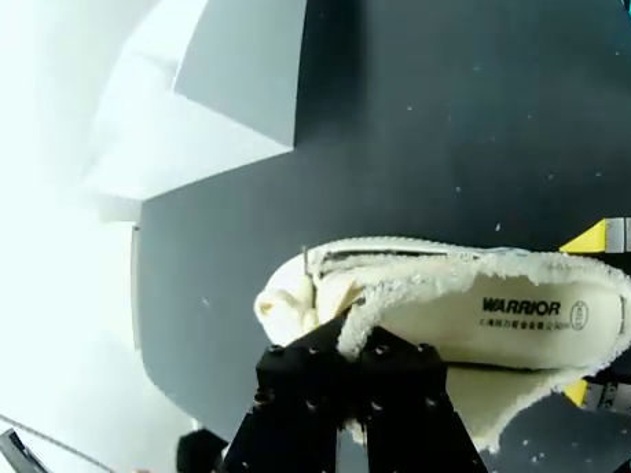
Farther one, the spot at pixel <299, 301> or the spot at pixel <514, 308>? the spot at pixel <299, 301>
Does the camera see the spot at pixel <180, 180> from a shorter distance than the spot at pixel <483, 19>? no
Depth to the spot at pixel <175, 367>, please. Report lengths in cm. approx. 39.6 centimetres
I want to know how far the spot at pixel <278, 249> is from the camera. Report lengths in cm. approx. 28.1 centimetres
